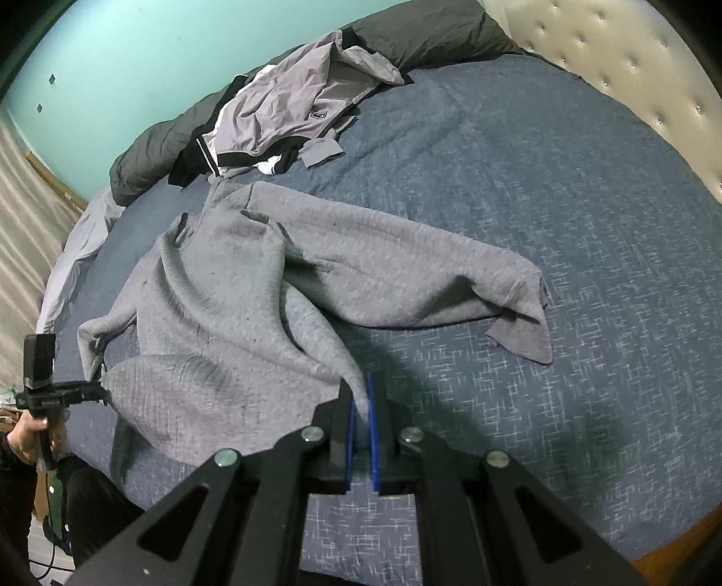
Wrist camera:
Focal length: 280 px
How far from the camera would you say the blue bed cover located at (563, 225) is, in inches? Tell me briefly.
Somewhere near 9.1 inches.
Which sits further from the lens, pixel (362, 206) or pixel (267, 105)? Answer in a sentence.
It would be pixel (267, 105).
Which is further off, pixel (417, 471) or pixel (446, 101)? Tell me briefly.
Pixel (446, 101), by depth.
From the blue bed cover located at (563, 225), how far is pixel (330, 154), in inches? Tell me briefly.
~16.1 inches
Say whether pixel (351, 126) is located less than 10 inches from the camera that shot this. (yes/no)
no
